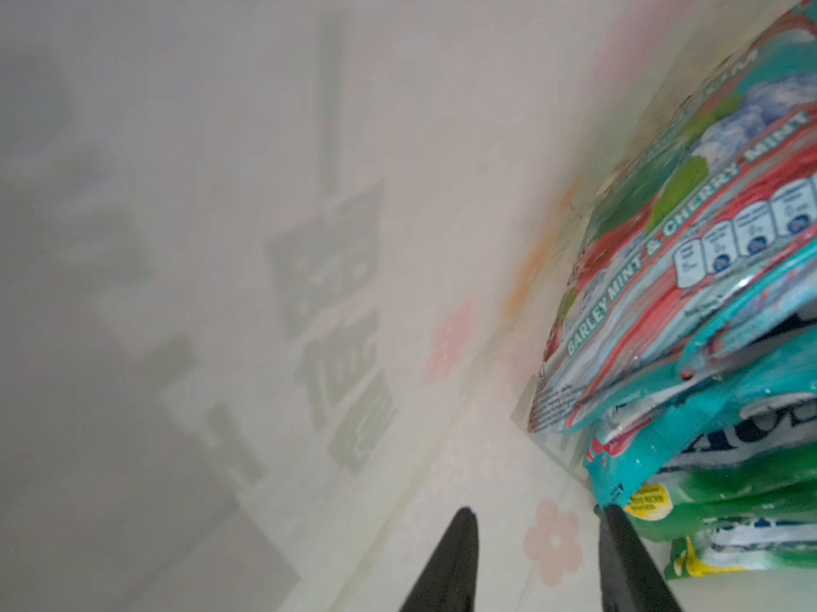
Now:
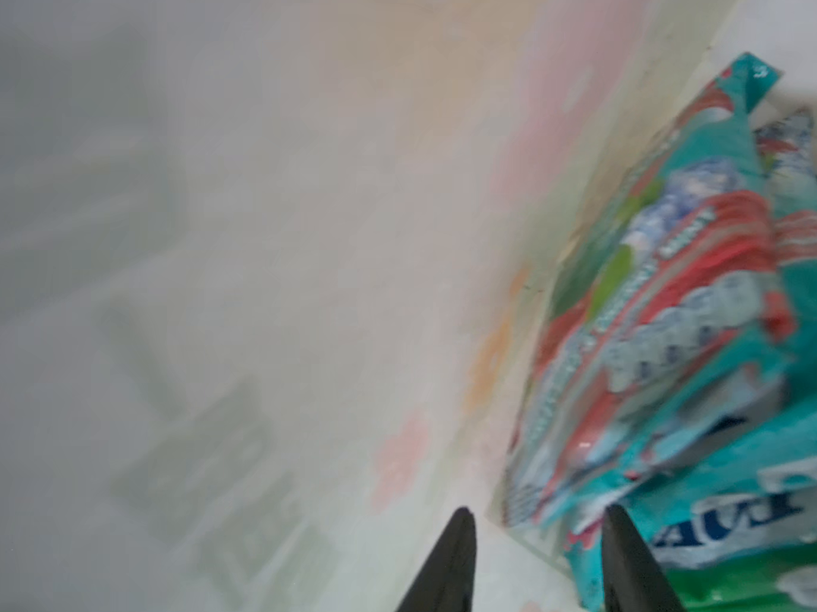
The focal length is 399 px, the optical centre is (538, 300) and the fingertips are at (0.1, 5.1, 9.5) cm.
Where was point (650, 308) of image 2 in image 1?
[733, 205]
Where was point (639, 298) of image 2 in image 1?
[717, 198]
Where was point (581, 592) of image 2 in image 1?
[599, 498]
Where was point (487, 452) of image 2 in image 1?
[515, 361]
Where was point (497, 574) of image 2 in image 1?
[518, 471]
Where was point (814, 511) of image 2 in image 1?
out of view
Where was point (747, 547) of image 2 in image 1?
[788, 443]
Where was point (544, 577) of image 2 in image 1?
[562, 482]
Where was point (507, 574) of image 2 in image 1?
[528, 473]
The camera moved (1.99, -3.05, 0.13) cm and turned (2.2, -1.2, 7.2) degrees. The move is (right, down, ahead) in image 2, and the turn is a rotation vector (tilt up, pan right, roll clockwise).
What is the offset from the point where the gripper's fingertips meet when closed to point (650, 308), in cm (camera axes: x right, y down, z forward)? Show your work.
Match in image 1: (733, 205)
Lens distortion: small
With the camera's turn undone = (733, 205) rotated by (-2.2, 1.2, -7.2) degrees = (729, 196)
Parallax in y = 196 - 308 = -112 px
Pixels from centre = 196 - 300 = -104 px
Depth = (focal length * move down - pixels from centre * move ahead) / parallax = (399 * (-3.05) - (-104) * 0.13) / (-112) = (-1216.95 - (-13.52)) / (-112) = -1203.43 / (-112) = 10.7 cm
Right of the camera = (x - centre x) * depth / focal length = (650 - 538) * 10.7 / 399 = 3.0 cm
Down from the camera = (y - centre y) * depth / focal length = (308 - 300) * 10.7 / 399 = 0.2 cm
From the fingertips = (right, down, depth) - fingertips = (3.0, 0.2, 10.7) - (0.1, 5.1, 9.5) = (2.9, -4.9, 1.2) cm
Between the fingers? no
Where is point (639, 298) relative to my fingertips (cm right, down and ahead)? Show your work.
Match in image 1: (717, 198)
Lens distortion: small
With the camera's turn undone = (717, 198) rotated by (-2.2, 1.2, -7.2) degrees = (712, 191)
Parallax in y = 191 - 298 = -107 px
Pixels from centre = 191 - 300 = -109 px
Depth = (focal length * move down - pixels from centre * move ahead) / parallax = (399 * (-3.05) - (-109) * 0.13) / (-107) = (-1216.95 - (-14.17)) / (-107) = -1202.78 / (-107) = 11.2 cm
Right of the camera = (x - centre x) * depth / focal length = (639 - 538) * 11.2 / 399 = 2.8 cm
Down from the camera = (y - centre y) * depth / focal length = (298 - 300) * 11.2 / 399 = -0.1 cm
From the fingertips = (right, down, depth) - fingertips = (2.8, -0.1, 11.2) - (0.1, 5.1, 9.5) = (2.7, -5.2, 1.7) cm
Between the fingers? no
